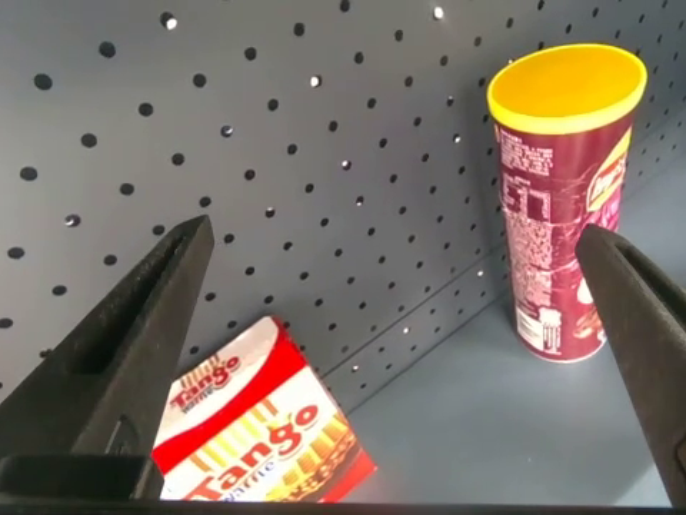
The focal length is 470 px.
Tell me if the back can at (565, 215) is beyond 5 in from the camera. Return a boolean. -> true
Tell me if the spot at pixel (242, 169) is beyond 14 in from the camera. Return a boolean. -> false
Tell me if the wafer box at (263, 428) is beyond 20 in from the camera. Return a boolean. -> false
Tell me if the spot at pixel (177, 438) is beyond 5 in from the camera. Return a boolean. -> true
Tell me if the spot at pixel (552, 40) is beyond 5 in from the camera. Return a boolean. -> true
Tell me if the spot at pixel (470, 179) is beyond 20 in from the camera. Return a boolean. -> false
